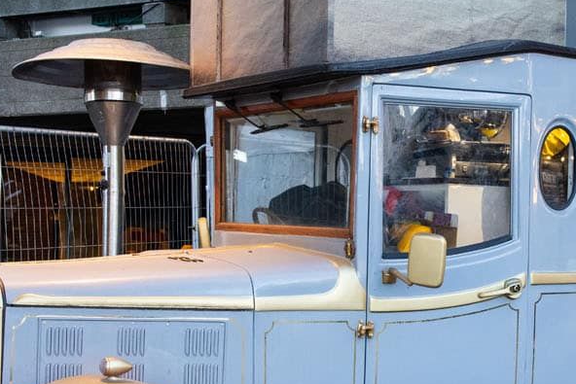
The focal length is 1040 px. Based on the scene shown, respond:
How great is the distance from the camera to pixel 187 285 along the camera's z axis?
168 inches

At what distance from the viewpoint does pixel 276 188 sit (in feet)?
17.2

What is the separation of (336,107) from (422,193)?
557 mm

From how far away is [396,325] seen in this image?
4525 mm

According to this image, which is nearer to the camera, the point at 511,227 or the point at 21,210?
the point at 511,227

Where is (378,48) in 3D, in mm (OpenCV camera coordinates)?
(416, -651, 4757)

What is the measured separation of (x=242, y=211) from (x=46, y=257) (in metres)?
3.25

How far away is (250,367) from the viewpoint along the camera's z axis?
14.1 feet

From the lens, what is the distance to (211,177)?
225 inches

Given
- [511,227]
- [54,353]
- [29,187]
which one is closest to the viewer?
[54,353]

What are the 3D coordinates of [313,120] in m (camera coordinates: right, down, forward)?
(0.13, -0.34, 4.94)

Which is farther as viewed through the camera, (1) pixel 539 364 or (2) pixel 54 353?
(1) pixel 539 364

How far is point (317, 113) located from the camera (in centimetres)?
490

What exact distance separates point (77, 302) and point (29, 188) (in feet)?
13.9

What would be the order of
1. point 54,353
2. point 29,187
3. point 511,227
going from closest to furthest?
point 54,353 < point 511,227 < point 29,187

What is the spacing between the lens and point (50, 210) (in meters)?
8.30

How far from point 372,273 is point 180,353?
0.89 metres

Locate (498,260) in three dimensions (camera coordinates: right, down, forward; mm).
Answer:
(981, 315, 4768)

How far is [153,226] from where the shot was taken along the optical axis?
8.80 metres

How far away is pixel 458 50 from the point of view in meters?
4.75

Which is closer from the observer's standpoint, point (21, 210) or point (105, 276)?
point (105, 276)

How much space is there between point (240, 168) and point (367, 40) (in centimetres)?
113

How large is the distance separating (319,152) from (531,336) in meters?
1.34
